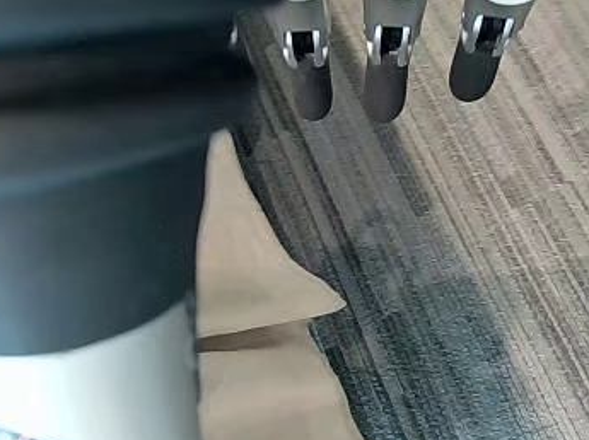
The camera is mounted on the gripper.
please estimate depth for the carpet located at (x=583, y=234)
54.2 cm

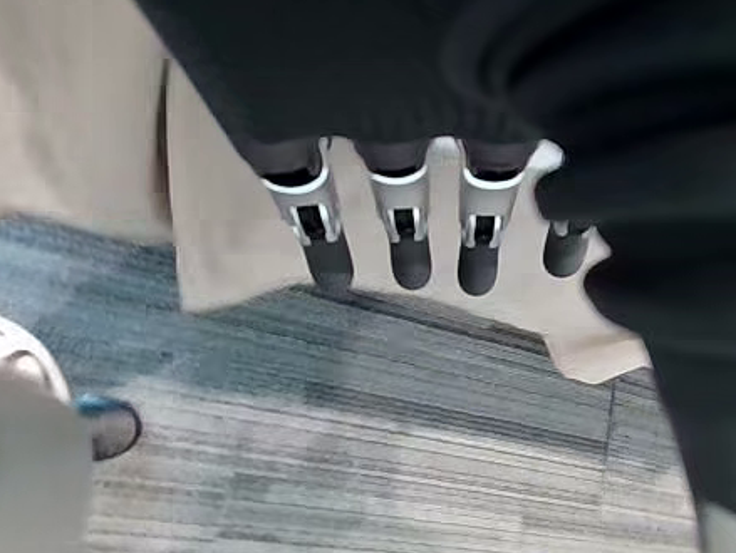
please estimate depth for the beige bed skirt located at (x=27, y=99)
22.0 cm

